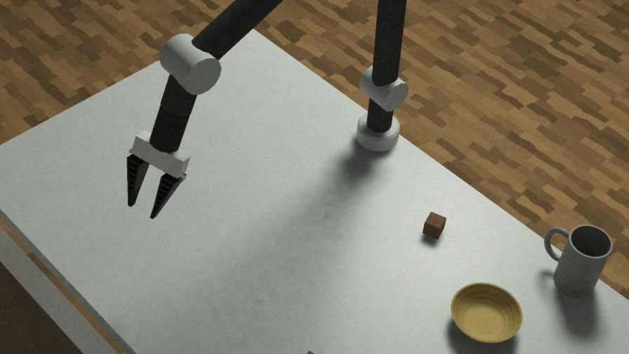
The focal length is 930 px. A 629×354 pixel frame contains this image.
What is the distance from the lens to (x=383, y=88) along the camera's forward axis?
5.126ft

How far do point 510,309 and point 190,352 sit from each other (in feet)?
1.605

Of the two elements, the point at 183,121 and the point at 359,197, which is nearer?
the point at 183,121

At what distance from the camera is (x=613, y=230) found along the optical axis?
8.766 feet

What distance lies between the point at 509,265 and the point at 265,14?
0.582 m

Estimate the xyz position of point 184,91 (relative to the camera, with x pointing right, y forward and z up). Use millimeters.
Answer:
(-174, 1250, 115)

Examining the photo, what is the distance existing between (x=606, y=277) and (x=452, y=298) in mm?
1250

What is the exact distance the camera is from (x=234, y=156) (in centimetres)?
164.0

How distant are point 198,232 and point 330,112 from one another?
0.367 metres

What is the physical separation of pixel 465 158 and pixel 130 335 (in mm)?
1658

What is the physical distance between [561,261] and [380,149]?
0.383 meters

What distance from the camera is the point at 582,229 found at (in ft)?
4.717

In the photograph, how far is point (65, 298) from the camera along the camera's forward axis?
762 mm

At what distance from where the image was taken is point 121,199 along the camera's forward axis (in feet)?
5.122

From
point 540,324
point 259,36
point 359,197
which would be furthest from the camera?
point 259,36

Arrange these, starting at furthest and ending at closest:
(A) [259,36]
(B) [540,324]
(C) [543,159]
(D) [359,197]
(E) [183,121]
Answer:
(C) [543,159] > (A) [259,36] > (D) [359,197] > (B) [540,324] > (E) [183,121]

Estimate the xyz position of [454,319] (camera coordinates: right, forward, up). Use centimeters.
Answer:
(21.0, 139.2, -21.4)

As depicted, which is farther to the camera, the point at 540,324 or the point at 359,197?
the point at 359,197

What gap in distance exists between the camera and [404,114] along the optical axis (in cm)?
295.7

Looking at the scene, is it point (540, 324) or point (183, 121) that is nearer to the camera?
point (183, 121)

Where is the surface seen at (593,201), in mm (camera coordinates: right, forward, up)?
(824, 2744, -72)

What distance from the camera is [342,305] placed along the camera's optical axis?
1.435 meters

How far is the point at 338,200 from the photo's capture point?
5.186 ft
